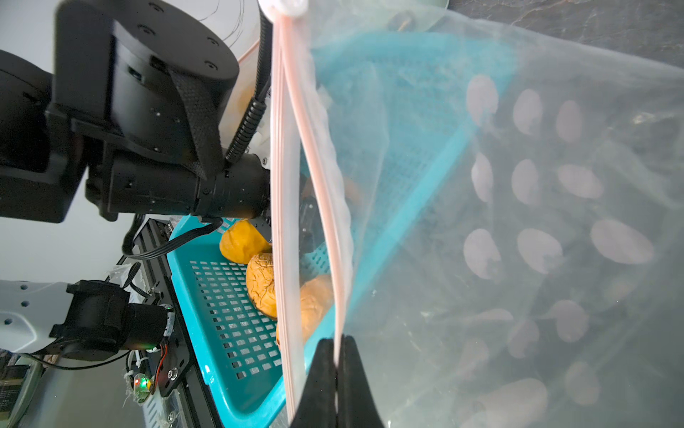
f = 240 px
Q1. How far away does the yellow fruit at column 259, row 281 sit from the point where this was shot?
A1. about 280 mm

